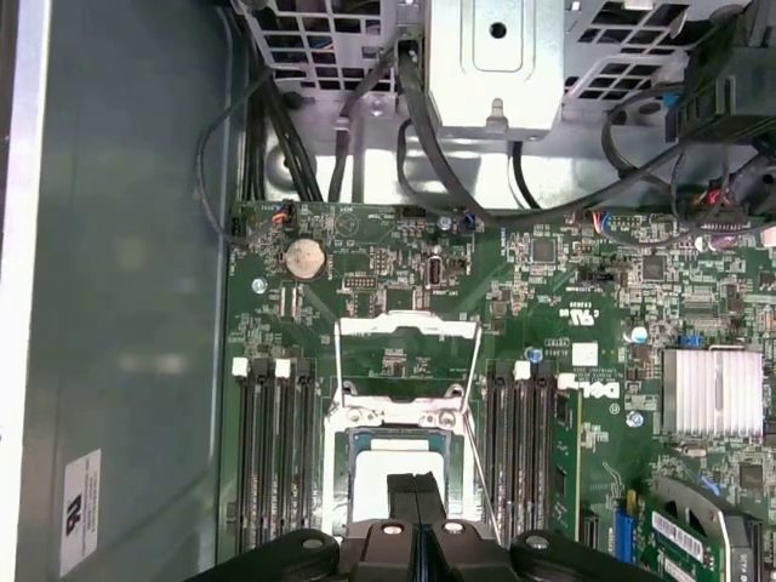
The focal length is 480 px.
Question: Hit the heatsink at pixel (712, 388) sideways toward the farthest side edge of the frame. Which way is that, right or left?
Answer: left

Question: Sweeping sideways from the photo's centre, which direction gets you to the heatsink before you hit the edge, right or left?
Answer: right

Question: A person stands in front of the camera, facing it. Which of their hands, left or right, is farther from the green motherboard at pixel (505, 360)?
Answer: right

